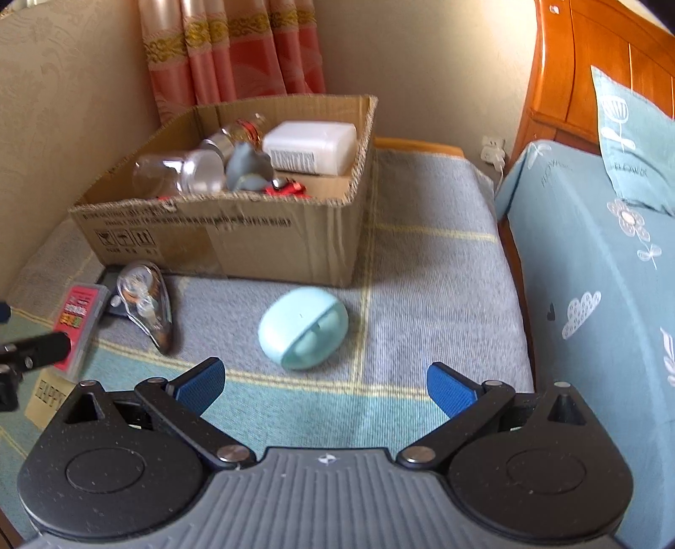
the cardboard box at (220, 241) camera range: 8 inches
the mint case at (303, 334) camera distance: 7 inches
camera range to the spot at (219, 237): 8 inches
